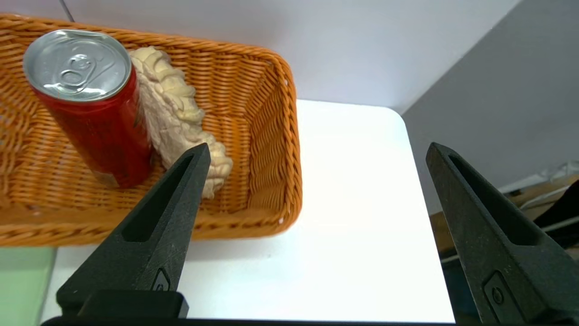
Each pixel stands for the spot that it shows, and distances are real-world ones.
### If I drew a straight line from pixel (x=471, y=38) to pixel (x=364, y=89), how long would it be? Roughly is fine.
13cm

### Could you estimate how far the pale pastry at (x=176, y=103) is from the camera? Roughly is fine.
25cm

### Camera-to-pixel (x=117, y=178) range? Roughly is fine.
26cm

### How far is pixel (x=364, y=89) from me, looking through this camera? Roughly is fine.
40cm

### How far is it from the pale pastry at (x=176, y=103) over to pixel (x=185, y=285)? Roughly is fine.
17cm

### closer one? pixel (x=185, y=285) / pixel (x=391, y=82)
pixel (x=185, y=285)

### Less than 80cm between the lens and pixel (x=471, y=38)?
yes

